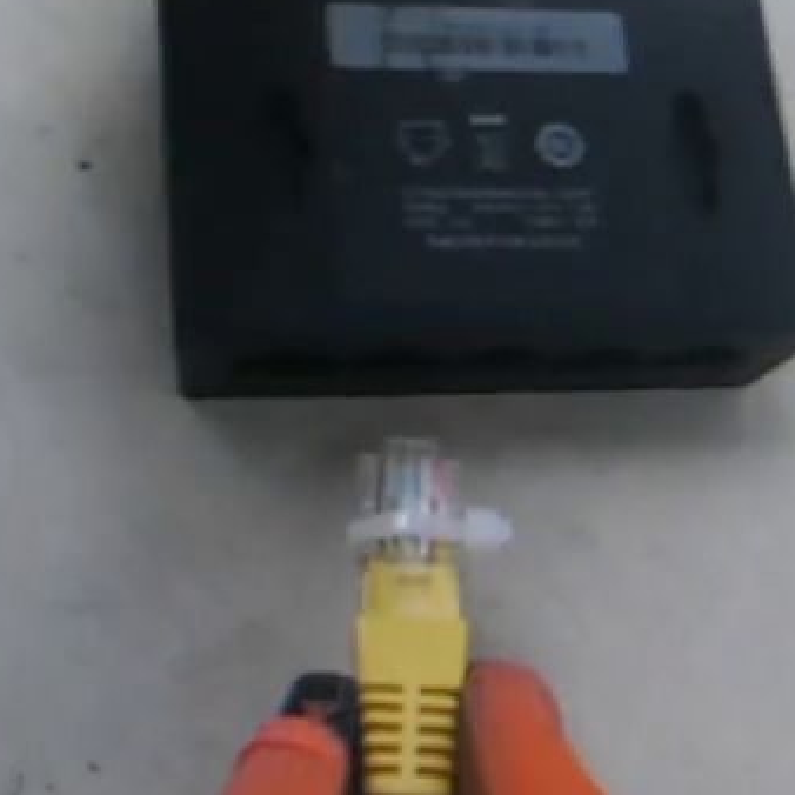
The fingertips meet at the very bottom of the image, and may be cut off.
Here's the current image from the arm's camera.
Lining my fingers up with the black network box at pixel x=455, y=179 takes a sideways move of 0.6 cm right.
Lining my fingers up with the white label at pixel x=455, y=38 takes a sideways move of 0.6 cm right.
In image space, the end effector points at the white label at pixel x=455, y=38 after moving up.
